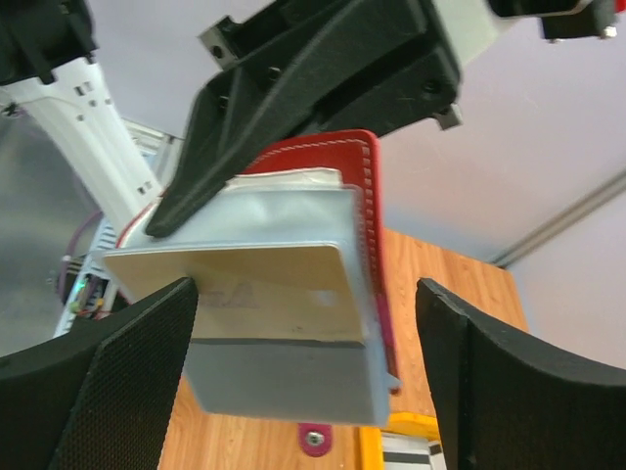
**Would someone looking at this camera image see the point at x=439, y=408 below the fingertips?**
yes

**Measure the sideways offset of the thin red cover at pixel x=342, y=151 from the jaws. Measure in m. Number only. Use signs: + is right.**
0.012

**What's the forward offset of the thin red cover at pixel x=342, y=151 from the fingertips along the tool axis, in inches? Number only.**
0.8

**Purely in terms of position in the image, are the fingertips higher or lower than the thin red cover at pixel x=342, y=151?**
lower

